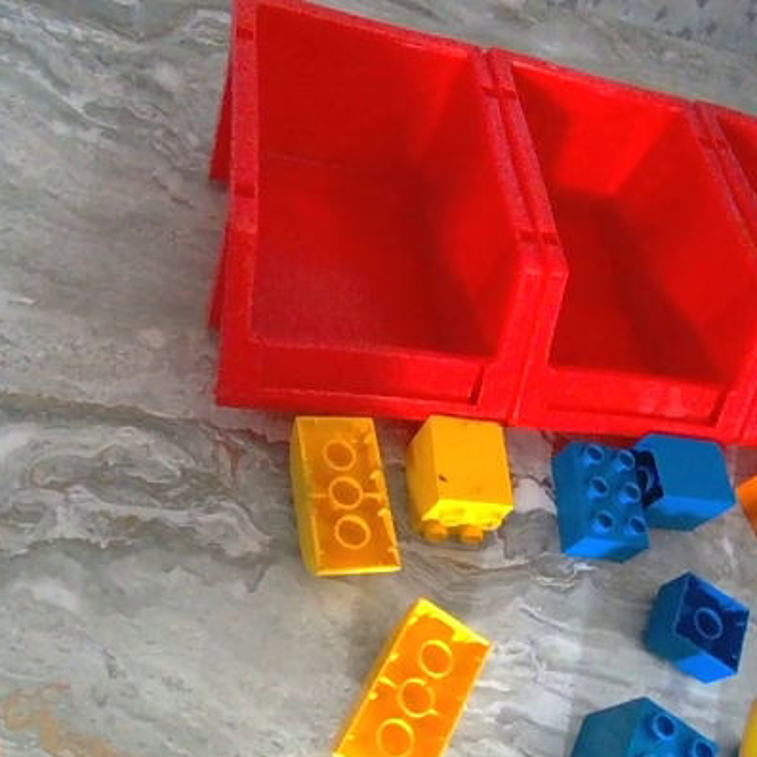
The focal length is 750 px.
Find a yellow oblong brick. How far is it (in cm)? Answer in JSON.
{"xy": [412, 700], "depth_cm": 25.7}
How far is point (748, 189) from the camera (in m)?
0.360
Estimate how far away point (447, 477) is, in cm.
28.9
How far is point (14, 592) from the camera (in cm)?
25.3
